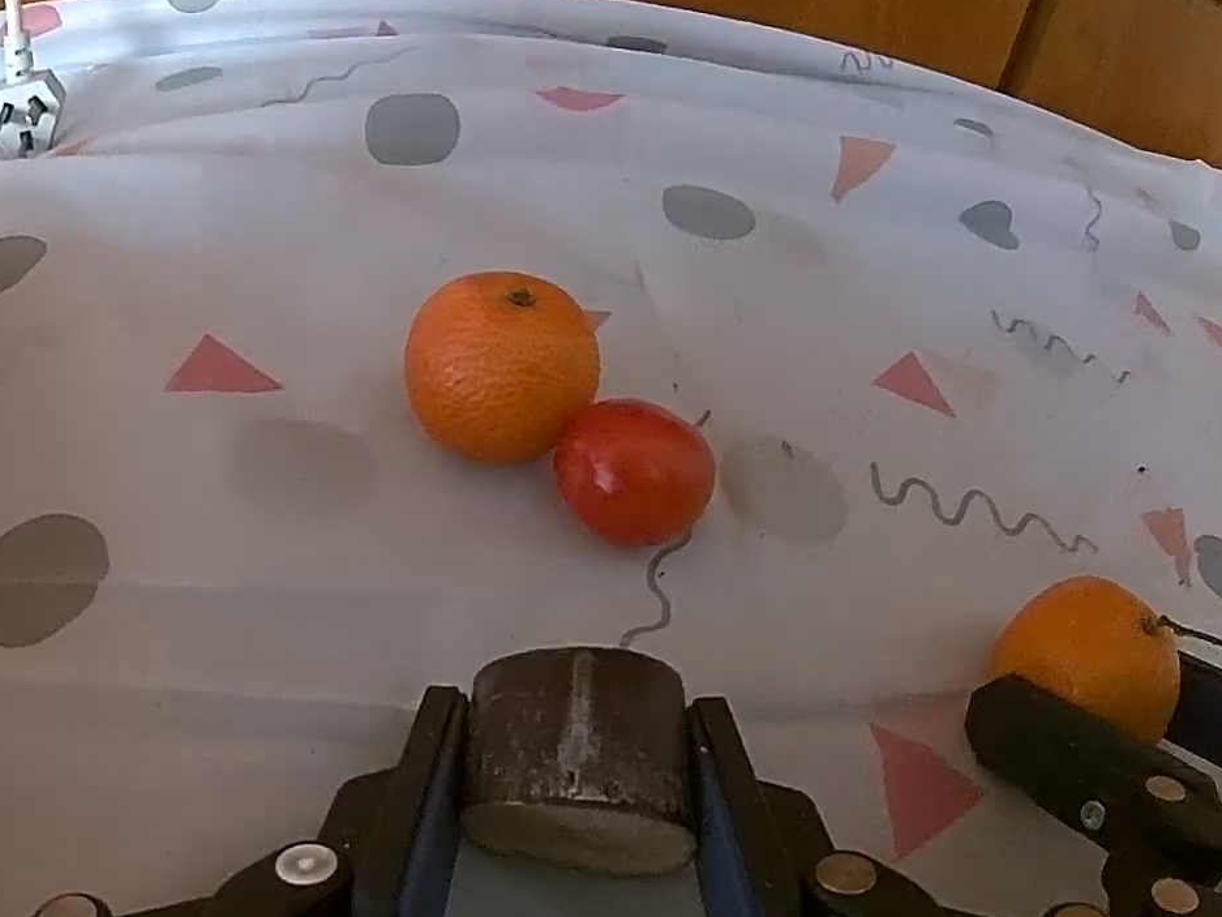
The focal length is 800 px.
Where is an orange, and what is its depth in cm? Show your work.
Position in the image: (501, 358)
Edges: (404, 367), (599, 367)
Size in the image = 599 − 404 = 195 px
True size ≈ 3.7 cm
Distance from the camera = focal length × true size ÷ size in the image = 800 × 3.7 ÷ 195 = 15.2 cm
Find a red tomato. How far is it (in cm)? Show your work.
Position in the image: (631, 463)
Edges: (564, 432), (701, 514)
Size in the image = √((701 − 564)² + (514 − 432)²) = 160 px
True size ≈ 3.0 cm
Distance from the camera = focal length × true size ÷ size in the image = 800 × 3.0 ÷ 160 = 15.0 cm
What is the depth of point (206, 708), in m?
0.114
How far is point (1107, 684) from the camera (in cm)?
11.9
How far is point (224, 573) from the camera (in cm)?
13.2
